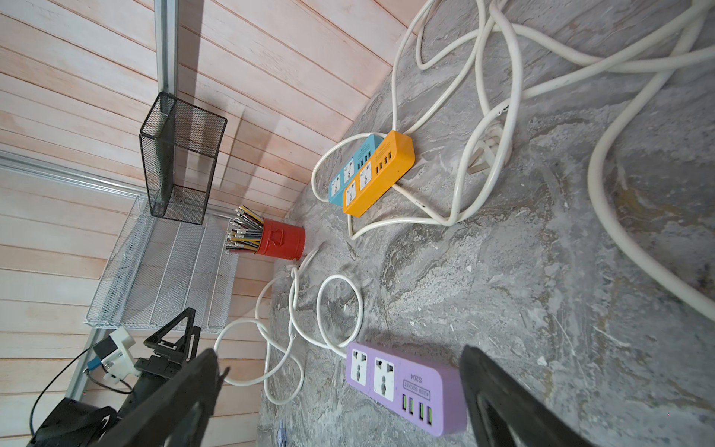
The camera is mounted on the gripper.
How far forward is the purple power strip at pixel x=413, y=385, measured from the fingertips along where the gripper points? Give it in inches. 3.5 inches
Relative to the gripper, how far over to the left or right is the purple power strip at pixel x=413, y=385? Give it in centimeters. 6.8 centimeters right
